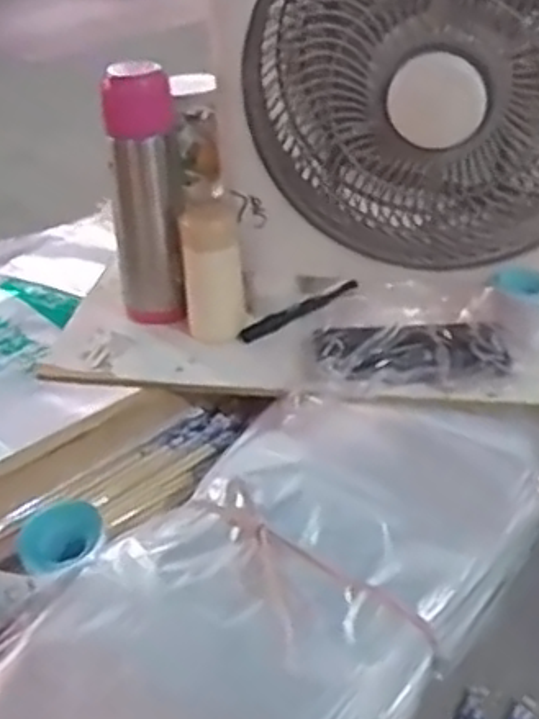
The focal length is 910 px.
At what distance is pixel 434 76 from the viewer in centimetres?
70.9

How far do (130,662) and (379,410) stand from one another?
0.28 meters

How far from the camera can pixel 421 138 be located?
73.2cm

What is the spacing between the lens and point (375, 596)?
629 millimetres

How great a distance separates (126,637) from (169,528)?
0.321ft

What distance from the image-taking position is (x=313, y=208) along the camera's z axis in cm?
84.3

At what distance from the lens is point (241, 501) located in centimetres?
69.7

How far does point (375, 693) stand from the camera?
0.57 metres

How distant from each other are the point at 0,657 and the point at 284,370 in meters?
0.34

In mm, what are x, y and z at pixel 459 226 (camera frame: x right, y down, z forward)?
(177, -124, 843)

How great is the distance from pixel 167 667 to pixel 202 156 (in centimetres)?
47.4

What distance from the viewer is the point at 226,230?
0.79m

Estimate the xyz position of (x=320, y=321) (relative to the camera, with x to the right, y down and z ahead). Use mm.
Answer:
(47, -35, 841)

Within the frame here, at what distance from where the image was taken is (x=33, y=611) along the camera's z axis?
639 millimetres

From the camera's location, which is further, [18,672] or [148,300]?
[148,300]

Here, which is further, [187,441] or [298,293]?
[298,293]

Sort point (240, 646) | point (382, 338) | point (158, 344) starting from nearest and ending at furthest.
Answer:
point (240, 646), point (382, 338), point (158, 344)

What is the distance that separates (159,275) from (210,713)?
41.4 cm

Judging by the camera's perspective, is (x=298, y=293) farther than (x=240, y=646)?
Yes

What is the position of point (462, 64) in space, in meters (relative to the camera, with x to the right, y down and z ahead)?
(0.152, -0.232, 0.698)

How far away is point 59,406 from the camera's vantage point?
1042mm

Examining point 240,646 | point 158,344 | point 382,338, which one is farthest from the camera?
point 158,344

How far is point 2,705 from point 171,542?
14.5cm
